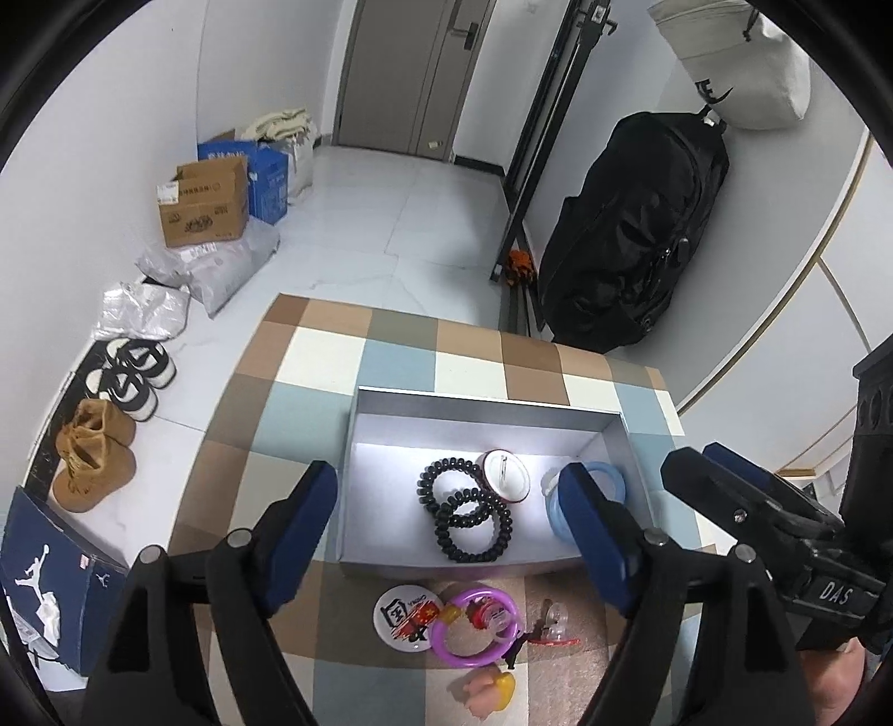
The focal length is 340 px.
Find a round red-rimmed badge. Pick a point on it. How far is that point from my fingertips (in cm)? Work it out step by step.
Where the fingertips would meet: at (444, 470), depth: about 13.1 cm
Round red-rimmed badge: at (505, 478), depth: about 23.2 cm
Forward = object depth - fingertip depth = 23.2 - 13.1 = 10.1 cm
Right of the fingertips: about 4.3 cm
Down from the fingertips: about 3.4 cm
Distance = sqrt(forward^2 + right^2 + down^2) = sqrt(10.1^2 + 4.3^2 + 3.4^2) = 11.5 cm
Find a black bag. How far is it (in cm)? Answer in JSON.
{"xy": [631, 235], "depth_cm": 40.0}
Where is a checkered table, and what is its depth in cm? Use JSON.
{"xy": [391, 352], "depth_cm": 29.5}
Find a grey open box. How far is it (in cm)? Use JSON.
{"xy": [480, 404], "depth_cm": 20.7}
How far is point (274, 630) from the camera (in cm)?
13.9
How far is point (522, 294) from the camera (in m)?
1.094
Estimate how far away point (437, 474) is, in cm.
22.7
